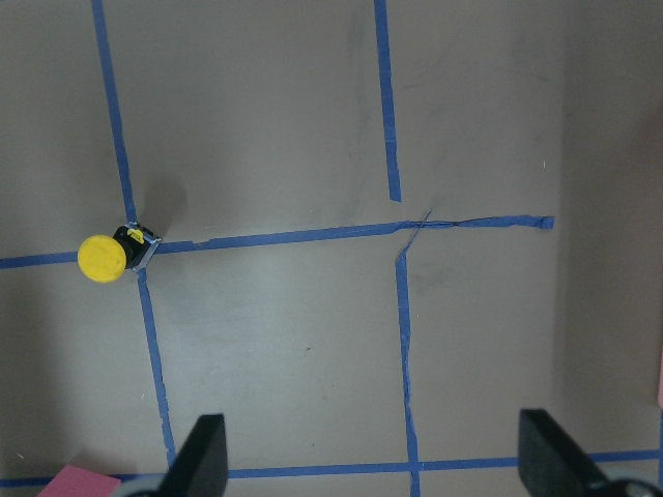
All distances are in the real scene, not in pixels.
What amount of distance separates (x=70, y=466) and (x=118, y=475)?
0.051 metres

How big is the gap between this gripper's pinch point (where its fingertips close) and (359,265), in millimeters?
279

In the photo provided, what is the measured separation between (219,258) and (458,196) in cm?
22.2

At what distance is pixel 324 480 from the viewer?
0.478 m

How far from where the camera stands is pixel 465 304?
1.428ft

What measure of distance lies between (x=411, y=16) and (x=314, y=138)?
0.127 m

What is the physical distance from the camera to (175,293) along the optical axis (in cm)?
45.4

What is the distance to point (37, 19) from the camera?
41.8cm

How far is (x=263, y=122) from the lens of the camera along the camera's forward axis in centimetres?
41.9

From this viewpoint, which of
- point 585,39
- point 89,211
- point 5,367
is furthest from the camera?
point 5,367

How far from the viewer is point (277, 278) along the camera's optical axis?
444 mm

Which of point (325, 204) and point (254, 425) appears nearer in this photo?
point (325, 204)

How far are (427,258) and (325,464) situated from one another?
228mm

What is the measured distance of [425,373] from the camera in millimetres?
450

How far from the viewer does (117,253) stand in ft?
1.222

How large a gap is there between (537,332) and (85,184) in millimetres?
434

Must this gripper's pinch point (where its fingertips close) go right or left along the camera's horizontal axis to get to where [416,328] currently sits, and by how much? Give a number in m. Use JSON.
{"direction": "right", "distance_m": 0.065}

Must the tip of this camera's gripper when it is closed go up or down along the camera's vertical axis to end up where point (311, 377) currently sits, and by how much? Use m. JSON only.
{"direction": "down", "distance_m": 0.064}

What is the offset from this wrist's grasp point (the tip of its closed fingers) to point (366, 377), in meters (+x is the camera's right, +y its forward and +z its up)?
(0.019, 0.295, -0.063)

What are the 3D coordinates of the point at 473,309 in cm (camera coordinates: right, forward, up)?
(12.8, 43.5, -5.3)

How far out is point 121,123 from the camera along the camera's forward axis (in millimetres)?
428

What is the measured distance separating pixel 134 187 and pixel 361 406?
0.294 metres

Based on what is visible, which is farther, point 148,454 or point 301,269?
point 148,454

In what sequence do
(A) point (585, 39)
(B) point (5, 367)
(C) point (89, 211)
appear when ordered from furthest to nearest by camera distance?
(B) point (5, 367), (C) point (89, 211), (A) point (585, 39)

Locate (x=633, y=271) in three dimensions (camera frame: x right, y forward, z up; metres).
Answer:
(0.263, 0.419, -0.019)

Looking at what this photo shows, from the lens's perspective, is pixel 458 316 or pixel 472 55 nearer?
pixel 472 55

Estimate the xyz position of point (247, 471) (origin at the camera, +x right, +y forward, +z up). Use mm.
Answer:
(-86, 482, -222)
